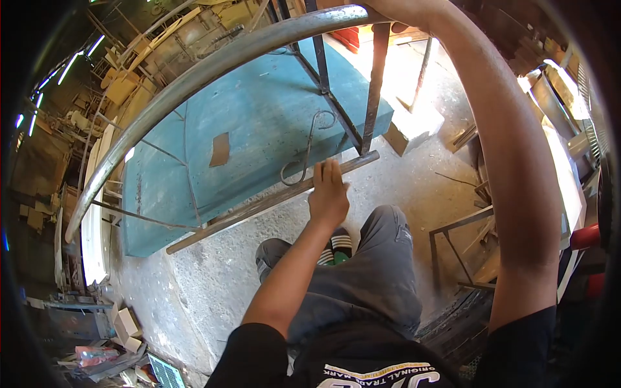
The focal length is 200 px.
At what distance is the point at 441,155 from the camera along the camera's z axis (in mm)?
1053

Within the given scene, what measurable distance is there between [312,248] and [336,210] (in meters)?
0.10

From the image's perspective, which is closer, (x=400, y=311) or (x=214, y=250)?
(x=400, y=311)

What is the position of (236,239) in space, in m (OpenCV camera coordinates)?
(-0.463, 0.224, 1.181)

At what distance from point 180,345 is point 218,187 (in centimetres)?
173.1

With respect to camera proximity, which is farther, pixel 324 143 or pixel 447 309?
pixel 447 309

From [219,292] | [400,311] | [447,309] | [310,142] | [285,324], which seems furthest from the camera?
[219,292]

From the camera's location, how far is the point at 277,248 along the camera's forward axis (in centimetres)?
66.0

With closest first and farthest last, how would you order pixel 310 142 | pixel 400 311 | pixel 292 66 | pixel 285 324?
1. pixel 285 324
2. pixel 400 311
3. pixel 310 142
4. pixel 292 66

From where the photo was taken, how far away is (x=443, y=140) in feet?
3.43

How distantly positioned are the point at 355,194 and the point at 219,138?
78.7cm

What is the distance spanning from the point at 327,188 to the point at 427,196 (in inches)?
33.62

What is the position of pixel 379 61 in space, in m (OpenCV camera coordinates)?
(0.103, -0.213, 0.227)

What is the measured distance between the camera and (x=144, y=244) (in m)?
0.58

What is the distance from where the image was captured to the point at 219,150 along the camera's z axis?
57.0 cm

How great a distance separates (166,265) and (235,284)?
872 millimetres

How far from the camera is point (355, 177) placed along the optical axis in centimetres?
112.5

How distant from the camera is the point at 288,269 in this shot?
36.4 centimetres

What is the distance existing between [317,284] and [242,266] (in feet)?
2.47

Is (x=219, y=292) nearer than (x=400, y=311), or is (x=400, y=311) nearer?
(x=400, y=311)

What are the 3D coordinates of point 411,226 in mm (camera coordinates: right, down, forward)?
(554, 121, 980)

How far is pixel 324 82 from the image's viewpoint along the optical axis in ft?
1.67

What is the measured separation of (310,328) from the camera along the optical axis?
1.439 ft
